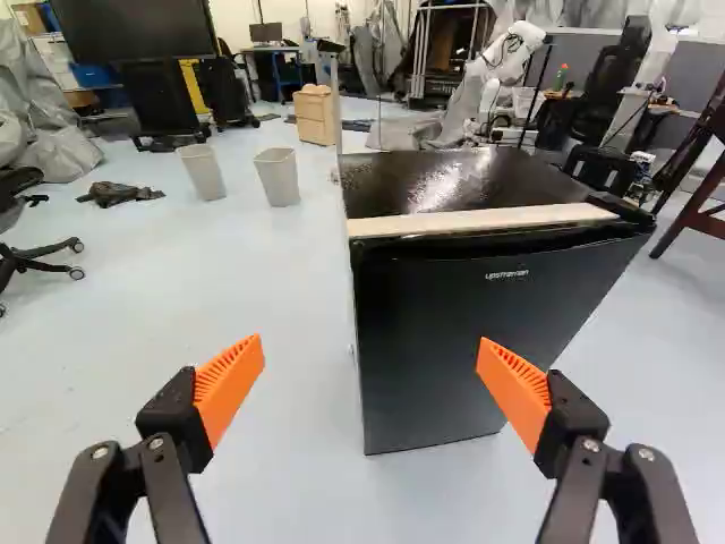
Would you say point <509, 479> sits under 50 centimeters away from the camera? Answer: no
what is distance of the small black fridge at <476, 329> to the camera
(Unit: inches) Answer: 19.5
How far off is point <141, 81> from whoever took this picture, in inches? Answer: 117.3
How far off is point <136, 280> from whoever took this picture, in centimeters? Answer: 150.6
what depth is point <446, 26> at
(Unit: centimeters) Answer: 388.8
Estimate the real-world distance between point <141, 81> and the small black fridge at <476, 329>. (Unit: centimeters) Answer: 447.4
